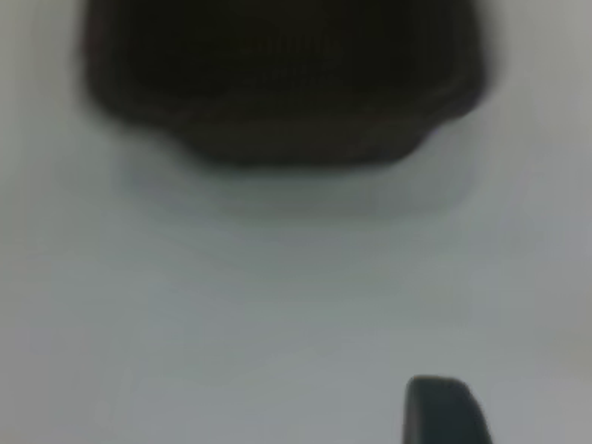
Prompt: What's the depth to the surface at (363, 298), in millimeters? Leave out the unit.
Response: 479

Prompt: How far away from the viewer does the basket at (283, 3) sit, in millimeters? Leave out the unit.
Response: 559

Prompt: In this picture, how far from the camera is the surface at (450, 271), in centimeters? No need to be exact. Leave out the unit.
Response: 49

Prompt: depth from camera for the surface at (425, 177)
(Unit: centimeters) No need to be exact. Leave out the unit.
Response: 52

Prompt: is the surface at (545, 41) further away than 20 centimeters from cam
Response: yes

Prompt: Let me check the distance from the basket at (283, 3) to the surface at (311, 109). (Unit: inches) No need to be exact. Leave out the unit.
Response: 6

